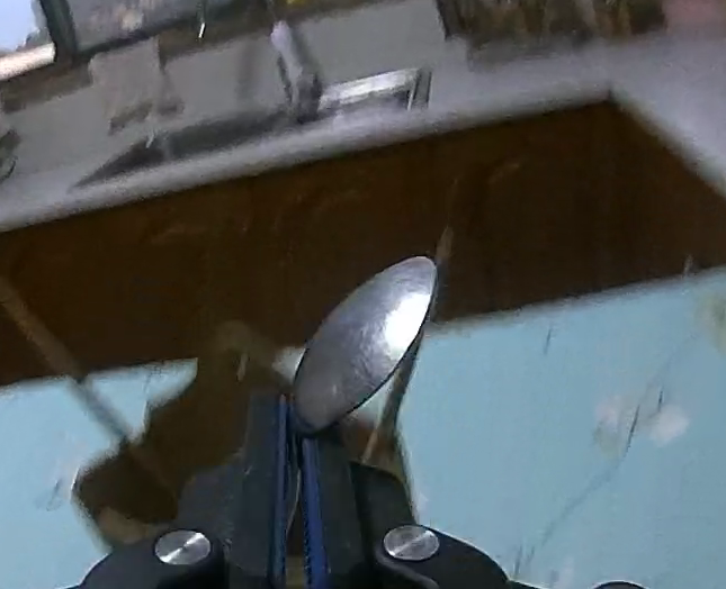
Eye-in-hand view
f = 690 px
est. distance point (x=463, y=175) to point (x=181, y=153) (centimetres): 67
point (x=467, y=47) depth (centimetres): 156
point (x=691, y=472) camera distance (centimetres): 39
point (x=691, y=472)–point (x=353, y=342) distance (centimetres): 36
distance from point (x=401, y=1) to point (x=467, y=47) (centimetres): 23
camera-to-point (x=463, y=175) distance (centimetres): 127
